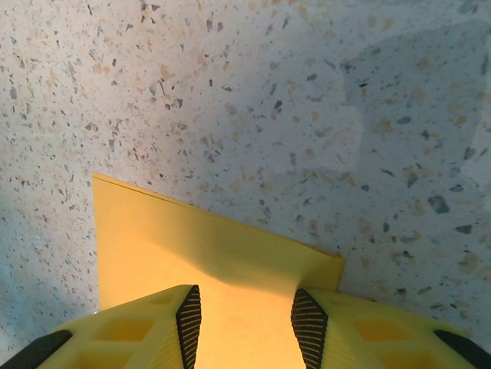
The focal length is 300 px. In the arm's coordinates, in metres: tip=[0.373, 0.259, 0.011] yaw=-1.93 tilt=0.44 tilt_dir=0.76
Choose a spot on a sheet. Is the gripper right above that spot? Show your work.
Sheet: pixel (192, 254)
Where the gripper would land: (256, 291)
Offset right in the picture ≈ -0.024 m
Offset up in the picture ≈ 0.008 m
Picture right, in the arm's axes = (cos(yaw), sin(yaw)) = (cos(-1.93), sin(-1.93)) = (-0.352, -0.936)
Picture up, in the arm's axes = (-sin(yaw), cos(yaw)) = (0.936, -0.352)
Move = offset right × picture right + offset up × picture up = -0.024 × (-0.352, -0.936) + 0.008 × (0.936, -0.352) = (0.016, 0.020) m
New position = tip + move = (0.373, 0.259) + (0.016, 0.020) = (0.389, 0.279) m
Distance to move = √(0.016² + 0.020²) = 0.026 m
Lined up (within 0.02 m)? 0.026 ≥ 0.02, so no
